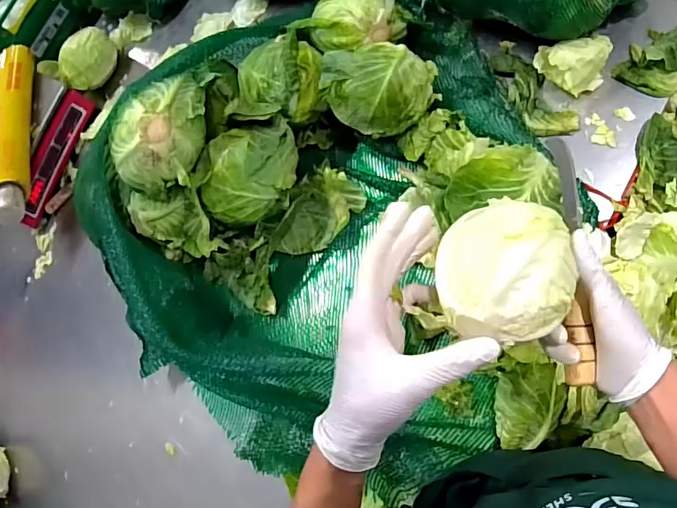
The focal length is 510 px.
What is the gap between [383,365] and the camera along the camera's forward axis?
1.015ft

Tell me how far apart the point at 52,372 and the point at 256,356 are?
0.622 meters

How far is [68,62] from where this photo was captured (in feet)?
3.055

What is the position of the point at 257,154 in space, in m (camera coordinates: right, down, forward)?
(-0.104, -0.121, 0.613)

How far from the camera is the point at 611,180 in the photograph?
0.562 m

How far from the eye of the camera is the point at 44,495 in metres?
0.848

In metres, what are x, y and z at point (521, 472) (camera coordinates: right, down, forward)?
(0.160, 0.201, 0.408)

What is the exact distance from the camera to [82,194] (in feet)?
2.433

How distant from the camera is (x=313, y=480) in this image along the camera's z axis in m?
0.319

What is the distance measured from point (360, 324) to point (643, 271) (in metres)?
0.386

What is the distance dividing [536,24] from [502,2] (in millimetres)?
58

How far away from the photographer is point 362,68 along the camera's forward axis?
23.17 inches

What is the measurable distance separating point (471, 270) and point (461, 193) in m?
0.280

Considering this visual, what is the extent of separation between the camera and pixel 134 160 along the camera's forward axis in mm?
591

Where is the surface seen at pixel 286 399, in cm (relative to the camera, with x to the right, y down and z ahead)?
(-6.3, 16.0, 54.9)

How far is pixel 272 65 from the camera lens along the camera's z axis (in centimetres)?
65.2
